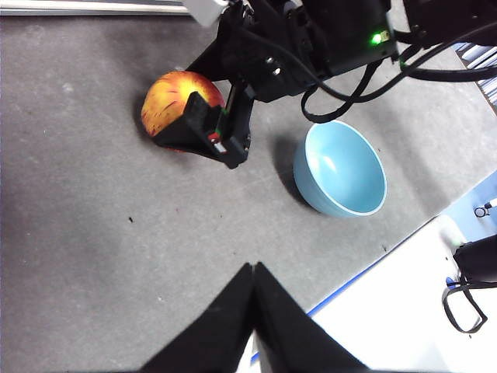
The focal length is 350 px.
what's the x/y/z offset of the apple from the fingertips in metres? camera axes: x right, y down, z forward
(-0.076, -0.110, 0.185)
